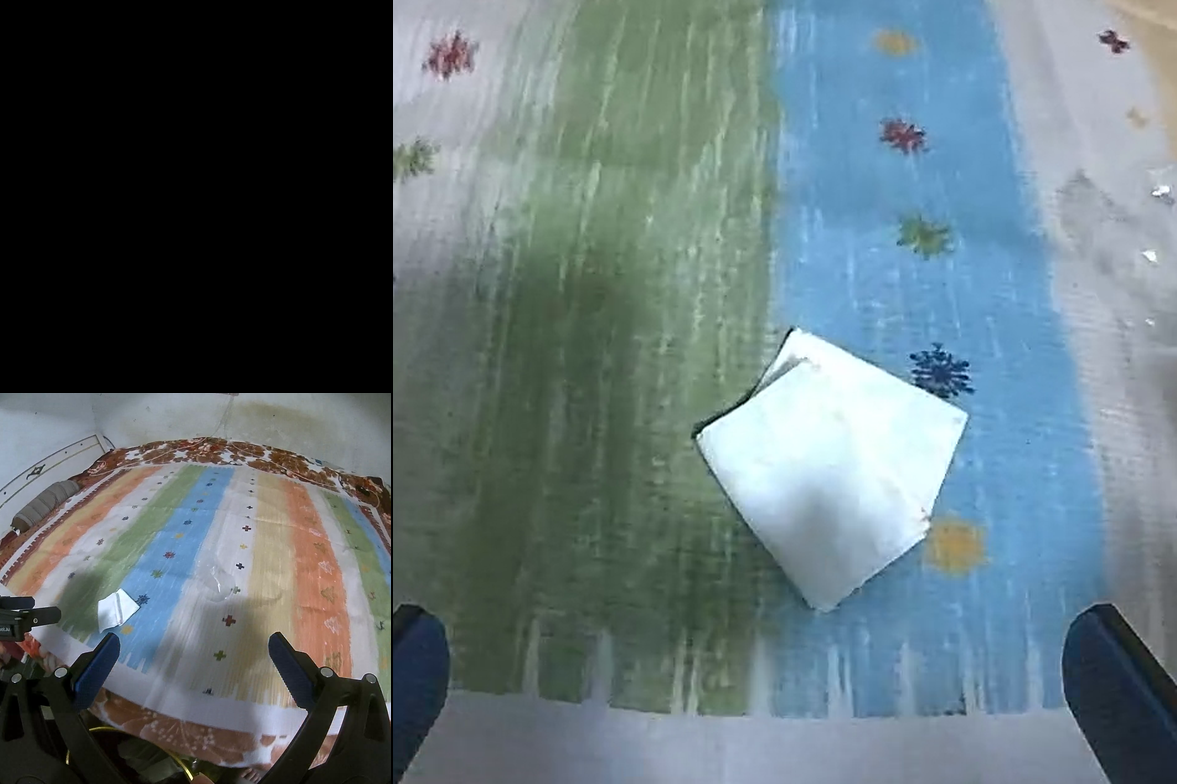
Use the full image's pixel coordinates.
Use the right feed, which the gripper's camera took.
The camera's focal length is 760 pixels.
Q: The white folded paper near (837, 474): how wide in millimeters? No need to be exact.
A: ~69 mm
Q: i need the depth for the white folded paper near (837, 474)
Measure in millimeters. No need to be exact.
A: ~225 mm
